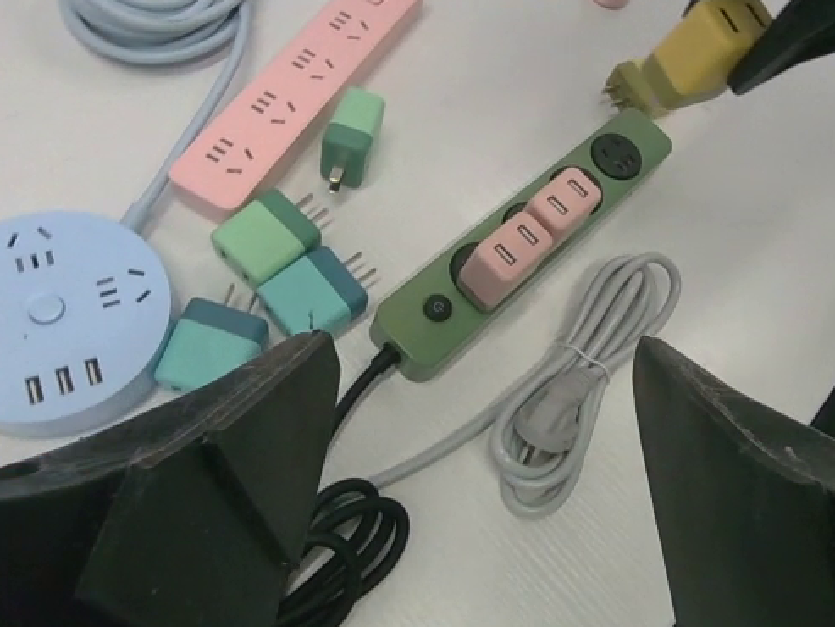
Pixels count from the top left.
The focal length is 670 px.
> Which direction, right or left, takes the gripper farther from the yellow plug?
left
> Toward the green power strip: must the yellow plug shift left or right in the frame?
left
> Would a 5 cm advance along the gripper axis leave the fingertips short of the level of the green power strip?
yes
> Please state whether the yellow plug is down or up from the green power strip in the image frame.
up
